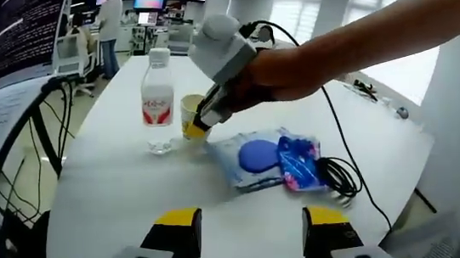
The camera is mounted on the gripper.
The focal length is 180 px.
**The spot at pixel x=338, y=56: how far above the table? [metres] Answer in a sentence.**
It's 0.226 m up.

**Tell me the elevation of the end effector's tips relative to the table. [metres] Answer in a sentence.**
The drop is 0.118 m.

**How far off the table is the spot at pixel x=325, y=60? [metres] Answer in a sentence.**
It's 0.215 m up.

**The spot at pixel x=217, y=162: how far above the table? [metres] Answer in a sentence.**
It's 0.000 m up.

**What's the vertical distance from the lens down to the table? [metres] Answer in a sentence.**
It's 0.224 m up.

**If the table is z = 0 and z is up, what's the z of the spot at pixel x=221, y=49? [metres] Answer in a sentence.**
Its height is 0.194 m.

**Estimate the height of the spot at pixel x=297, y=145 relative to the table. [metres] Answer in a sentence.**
Its height is 0.033 m.

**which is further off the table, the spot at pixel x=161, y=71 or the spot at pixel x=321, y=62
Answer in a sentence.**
It's the spot at pixel x=321, y=62.

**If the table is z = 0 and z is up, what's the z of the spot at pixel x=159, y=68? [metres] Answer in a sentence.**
Its height is 0.151 m.

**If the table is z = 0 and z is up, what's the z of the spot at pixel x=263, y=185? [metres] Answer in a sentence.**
Its height is 0.000 m.

